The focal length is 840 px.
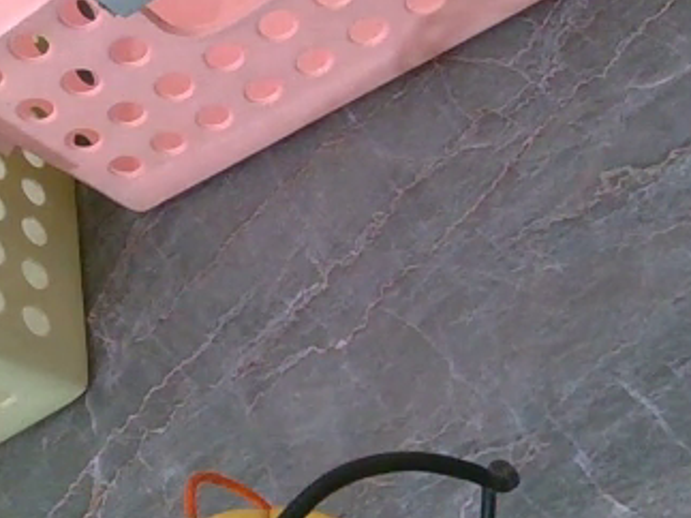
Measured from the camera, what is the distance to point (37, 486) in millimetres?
220

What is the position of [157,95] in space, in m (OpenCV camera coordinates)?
(-0.044, -0.039, 0.193)

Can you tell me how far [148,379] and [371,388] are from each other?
2.61 inches

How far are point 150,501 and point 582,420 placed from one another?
0.103m

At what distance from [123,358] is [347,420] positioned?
0.074m

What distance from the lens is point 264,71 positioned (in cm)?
19.4

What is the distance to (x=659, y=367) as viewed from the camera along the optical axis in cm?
15.2

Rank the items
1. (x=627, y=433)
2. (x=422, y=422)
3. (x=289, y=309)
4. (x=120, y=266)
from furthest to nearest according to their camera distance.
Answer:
1. (x=120, y=266)
2. (x=289, y=309)
3. (x=422, y=422)
4. (x=627, y=433)

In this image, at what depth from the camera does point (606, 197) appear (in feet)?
0.557

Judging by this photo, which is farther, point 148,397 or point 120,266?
point 120,266

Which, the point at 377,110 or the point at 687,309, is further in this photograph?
the point at 377,110

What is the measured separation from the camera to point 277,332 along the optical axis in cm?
19.9

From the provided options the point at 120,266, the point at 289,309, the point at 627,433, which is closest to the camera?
the point at 627,433

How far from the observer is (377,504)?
0.169 metres

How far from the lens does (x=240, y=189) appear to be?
22.5 centimetres

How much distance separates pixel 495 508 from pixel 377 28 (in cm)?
10.5

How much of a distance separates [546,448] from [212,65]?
0.355ft

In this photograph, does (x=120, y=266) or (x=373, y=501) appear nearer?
(x=373, y=501)

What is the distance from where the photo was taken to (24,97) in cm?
18.2

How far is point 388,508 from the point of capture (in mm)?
168

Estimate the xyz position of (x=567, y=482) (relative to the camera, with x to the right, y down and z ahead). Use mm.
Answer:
(39, 39, 152)

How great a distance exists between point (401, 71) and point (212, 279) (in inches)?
2.80

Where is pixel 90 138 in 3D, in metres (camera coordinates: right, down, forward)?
(-0.064, -0.031, 0.206)
